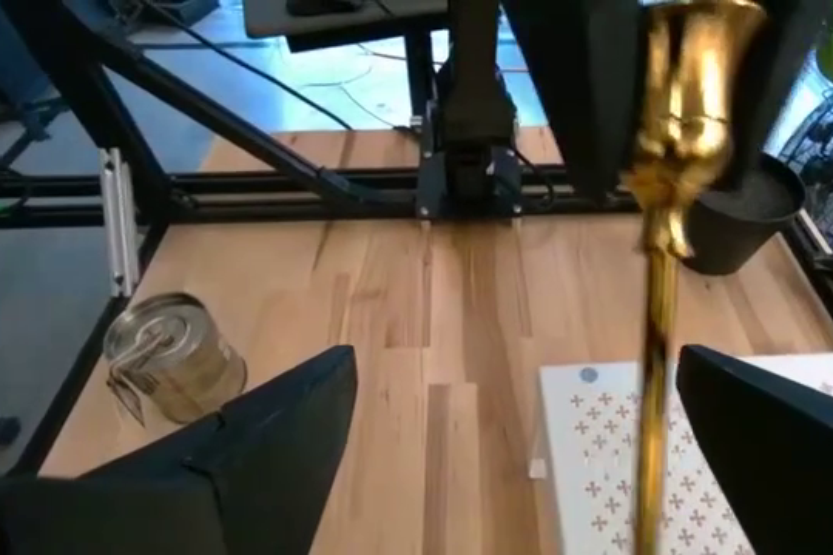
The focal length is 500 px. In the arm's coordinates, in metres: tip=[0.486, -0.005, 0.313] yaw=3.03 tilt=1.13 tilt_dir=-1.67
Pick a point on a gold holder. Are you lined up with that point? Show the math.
Gold holder: at (702, 31)
Where the gripper would land if lowered straight down: below the picture
Gap right in the picture ≈ 0.032 m
Gap up in the picture ≈ 0.031 m
Picture right, in the arm's axes = (cos(yaw), sin(yaw)) = (cos(3.03), sin(3.03)) = (-0.994, 0.111)
Picture up, in the arm's axes = (-sin(yaw), cos(yaw)) = (-0.111, -0.994)
Move = gap right * picture right + gap up * picture up = 0.032 * (-0.994, 0.111) + 0.031 * (-0.111, -0.994) = (-0.035, -0.027) m
Target = tip + move = (0.486, -0.005) + (-0.035, -0.027) = (0.451, -0.032) m
Distance to move = sqrt((-0.035)^2 + (-0.027)^2) = 0.044 m
Lined up (within 0.02 m)? 0.044 >= 0.02, so no
